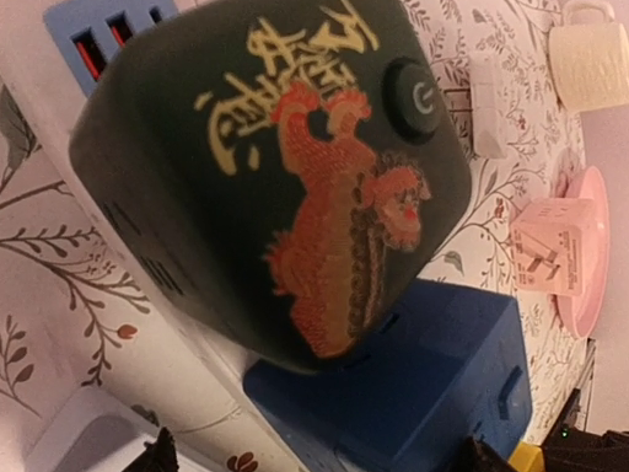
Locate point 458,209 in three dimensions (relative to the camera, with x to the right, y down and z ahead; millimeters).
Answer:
(27, -5, 75)

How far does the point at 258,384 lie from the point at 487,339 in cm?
5.9

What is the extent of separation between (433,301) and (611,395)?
76.9cm

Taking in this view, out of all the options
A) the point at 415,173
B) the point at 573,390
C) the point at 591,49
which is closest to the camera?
the point at 415,173

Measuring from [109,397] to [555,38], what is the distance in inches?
19.15

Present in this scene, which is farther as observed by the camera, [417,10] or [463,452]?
[417,10]

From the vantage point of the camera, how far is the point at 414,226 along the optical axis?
0.223 feet

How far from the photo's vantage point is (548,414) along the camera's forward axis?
1.416 feet

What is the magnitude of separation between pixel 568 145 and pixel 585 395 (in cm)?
44.1

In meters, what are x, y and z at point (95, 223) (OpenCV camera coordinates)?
(-0.065, -0.004, 0.113)

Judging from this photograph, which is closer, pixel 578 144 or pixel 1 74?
pixel 1 74

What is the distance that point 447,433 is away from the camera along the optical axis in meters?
0.083

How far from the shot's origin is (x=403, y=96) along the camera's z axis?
6.3cm

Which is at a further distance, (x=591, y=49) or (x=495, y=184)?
(x=591, y=49)

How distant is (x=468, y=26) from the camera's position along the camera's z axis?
25.6cm

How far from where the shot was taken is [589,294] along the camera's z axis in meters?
0.455

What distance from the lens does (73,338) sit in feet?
0.366

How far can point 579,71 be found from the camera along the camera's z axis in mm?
352

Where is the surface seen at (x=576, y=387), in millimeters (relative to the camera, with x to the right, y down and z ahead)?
(401, 227, 524)

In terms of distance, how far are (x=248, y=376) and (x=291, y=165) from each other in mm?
77

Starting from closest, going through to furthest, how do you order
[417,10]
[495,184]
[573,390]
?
[417,10] → [495,184] → [573,390]

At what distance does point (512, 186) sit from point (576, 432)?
37.4cm

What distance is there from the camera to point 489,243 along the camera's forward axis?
27.8 cm
